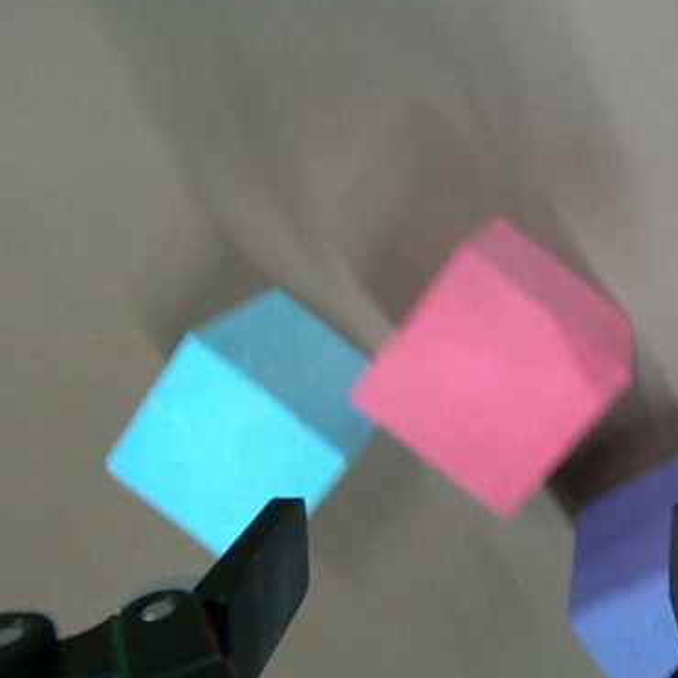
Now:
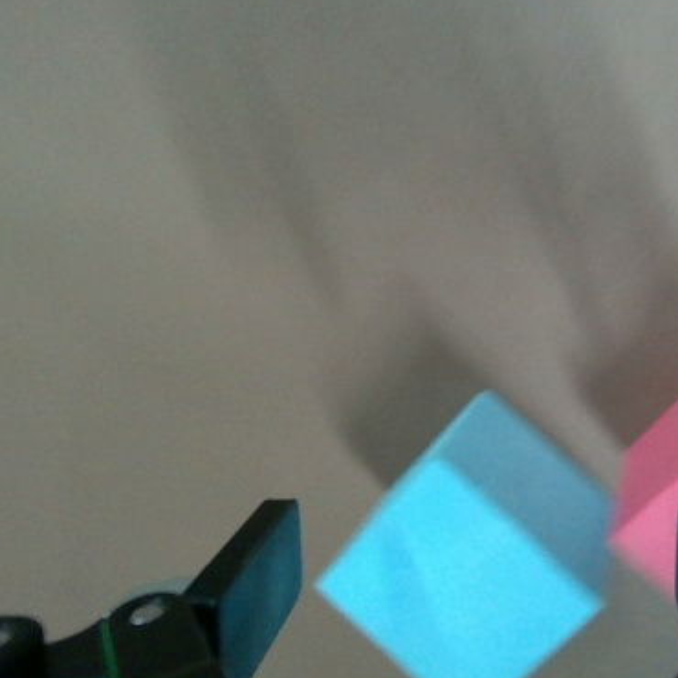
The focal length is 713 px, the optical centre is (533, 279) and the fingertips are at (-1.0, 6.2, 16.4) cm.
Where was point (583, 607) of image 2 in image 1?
[332, 466]
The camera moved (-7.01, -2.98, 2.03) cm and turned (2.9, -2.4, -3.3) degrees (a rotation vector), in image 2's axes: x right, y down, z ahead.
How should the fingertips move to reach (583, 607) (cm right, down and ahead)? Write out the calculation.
Match in image 1: (332, 466)
Lens distortion: small
Without the rotation = (332, 466) rotated by (-2.9, 2.4, 3.3) degrees = (350, 492)
Shift in x = 350 − 583 = -233 px
Pixels from centre = 350 − 533 = -183 px
Depth = (focal length × move right − pixels from centre × move ahead) ÷ shift = (713 × (-7.01) − (-183) × 2.03) ÷ (-233) = (-4998.13 − (-371.49)) ÷ (-233) = -4626.64 ÷ (-233) = 19.9 cm
Right of the camera = (x − centre x) × depth ÷ focal length = (583 − 533) × 19.9 ÷ 713 = 1.4 cm
Down from the camera = (y − centre y) × depth ÷ focal length = (607 − 279) × 19.9 ÷ 713 = 9.2 cm
Offset = (right, down, depth) − fingertips = (1.4, 9.2, 19.9) − (-1.0, 6.2, 16.4) = (2.4, 3.0, 3.5) cm
Would closing now pinch that exact spot? no
